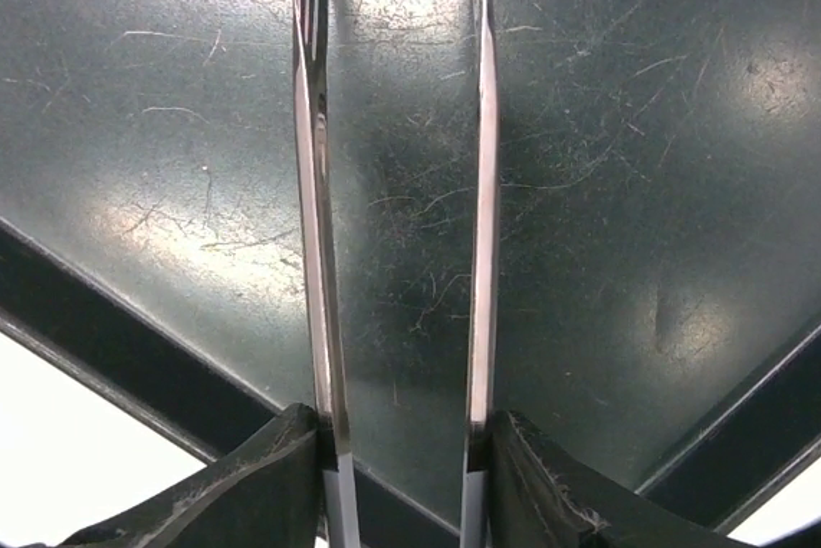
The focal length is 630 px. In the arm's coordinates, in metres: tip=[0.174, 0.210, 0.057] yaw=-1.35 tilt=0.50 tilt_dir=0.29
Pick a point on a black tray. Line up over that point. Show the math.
Black tray: pixel (764, 161)
Going straight down, the gripper lands at: (410, 342)
Gap right in the picture ≈ 0.101 m
Gap up in the picture ≈ 0.056 m
Picture right, in the arm's axes = (cos(yaw), sin(yaw)) = (cos(-1.35), sin(-1.35)) = (0.219, -0.976)
Picture up, in the arm's axes = (-sin(yaw), cos(yaw)) = (0.976, 0.219)
Move = gap right × picture right + gap up × picture up = 0.101 × (0.219, -0.976) + 0.056 × (0.976, 0.219) = (0.077, -0.086) m
Goal = tip + move = (0.174, 0.210) + (0.077, -0.086) = (0.251, 0.124) m
Length of the move = √(0.077² + (-0.086)²) = 0.115 m
Lined up before moving (within 0.02 m)? 0.115 ≥ 0.02, so no
